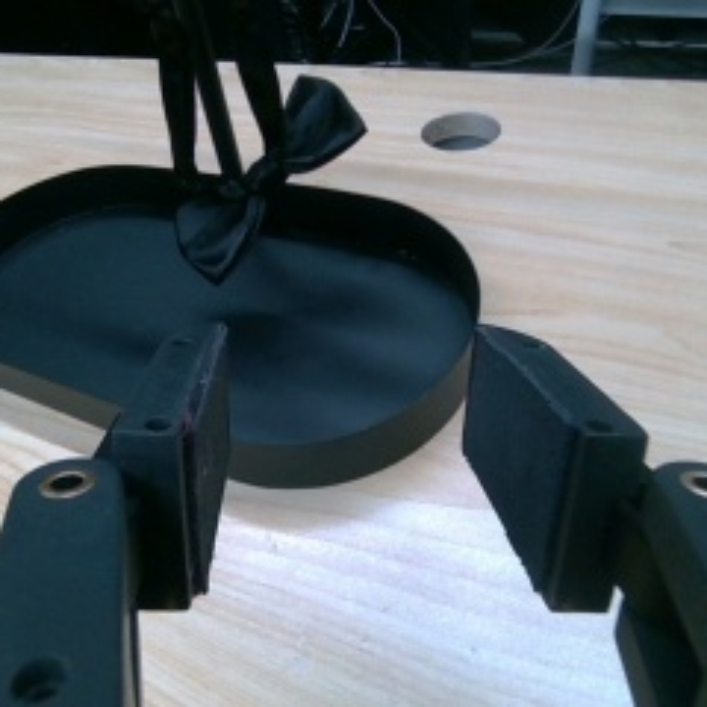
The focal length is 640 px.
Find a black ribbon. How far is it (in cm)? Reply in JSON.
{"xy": [222, 213], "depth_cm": 28.1}
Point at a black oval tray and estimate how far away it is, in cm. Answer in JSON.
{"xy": [60, 287], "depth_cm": 35.9}
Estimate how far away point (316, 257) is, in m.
0.338
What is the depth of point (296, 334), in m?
0.302
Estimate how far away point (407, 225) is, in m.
0.311
